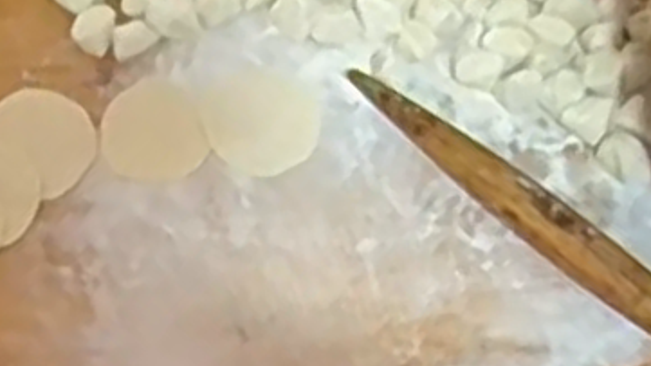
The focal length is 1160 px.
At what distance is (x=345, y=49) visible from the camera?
2.401 feet

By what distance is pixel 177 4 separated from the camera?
2.389ft

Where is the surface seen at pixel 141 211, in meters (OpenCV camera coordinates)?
(-0.108, 0.017, 0.680)

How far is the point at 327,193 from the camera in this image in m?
0.700

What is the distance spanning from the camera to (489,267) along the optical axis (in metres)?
0.690

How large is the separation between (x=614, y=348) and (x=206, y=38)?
1.014 ft

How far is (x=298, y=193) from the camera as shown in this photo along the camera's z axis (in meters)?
0.698

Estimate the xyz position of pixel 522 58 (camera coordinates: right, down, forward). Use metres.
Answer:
(0.123, -0.077, 0.735)

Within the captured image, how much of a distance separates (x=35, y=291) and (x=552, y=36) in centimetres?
35.4

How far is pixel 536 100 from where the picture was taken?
722 millimetres

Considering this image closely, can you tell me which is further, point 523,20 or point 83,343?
point 523,20

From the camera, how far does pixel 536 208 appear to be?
0.675 m

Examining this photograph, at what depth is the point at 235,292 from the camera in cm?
66.6

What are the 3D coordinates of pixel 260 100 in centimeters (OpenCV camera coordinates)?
(-4.0, -5.1, 71.7)

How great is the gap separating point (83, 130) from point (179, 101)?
6.1 cm

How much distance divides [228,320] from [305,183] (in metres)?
0.098

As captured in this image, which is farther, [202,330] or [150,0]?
[150,0]

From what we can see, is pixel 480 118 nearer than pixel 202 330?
No

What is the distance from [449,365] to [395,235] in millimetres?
84

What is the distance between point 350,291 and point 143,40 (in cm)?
20.3

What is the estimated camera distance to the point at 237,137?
70.5 cm
